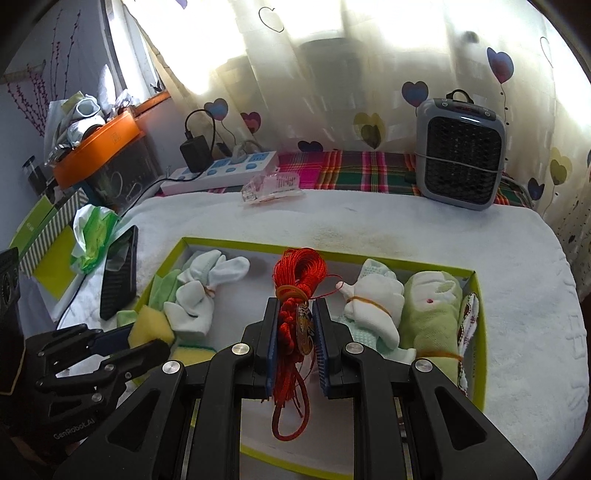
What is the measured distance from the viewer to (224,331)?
17.8 centimetres

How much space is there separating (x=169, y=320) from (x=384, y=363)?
14.7 centimetres

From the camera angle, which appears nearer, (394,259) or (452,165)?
(394,259)

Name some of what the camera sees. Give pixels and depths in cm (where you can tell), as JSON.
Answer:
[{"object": "green rolled towel", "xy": [432, 318], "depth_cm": 10.8}, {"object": "power strip", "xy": [222, 172], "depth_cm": 37.6}, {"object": "green plastic bag", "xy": [94, 236]}, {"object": "red tassel knot", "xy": [299, 273], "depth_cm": 13.8}, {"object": "grey heater", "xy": [460, 148], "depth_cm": 18.6}, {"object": "clear packet", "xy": [272, 188]}]

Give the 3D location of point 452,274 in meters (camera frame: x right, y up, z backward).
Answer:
(0.119, -0.020, -0.139)

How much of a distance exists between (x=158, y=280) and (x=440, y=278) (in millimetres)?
234

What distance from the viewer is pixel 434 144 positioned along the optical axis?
0.203 m

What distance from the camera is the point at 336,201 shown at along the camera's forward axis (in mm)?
280

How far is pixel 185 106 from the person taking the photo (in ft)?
1.191

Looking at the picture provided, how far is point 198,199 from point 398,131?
35.5 cm

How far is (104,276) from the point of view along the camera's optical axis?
25.6cm

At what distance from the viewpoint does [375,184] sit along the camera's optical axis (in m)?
0.303

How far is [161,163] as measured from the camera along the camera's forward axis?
1.742 ft

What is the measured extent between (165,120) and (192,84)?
0.171 meters

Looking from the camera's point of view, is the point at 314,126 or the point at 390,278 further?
the point at 314,126

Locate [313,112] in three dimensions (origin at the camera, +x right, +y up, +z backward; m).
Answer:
(0.033, 0.229, -0.334)

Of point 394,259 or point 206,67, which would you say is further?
point 206,67

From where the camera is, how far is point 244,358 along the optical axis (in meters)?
0.074
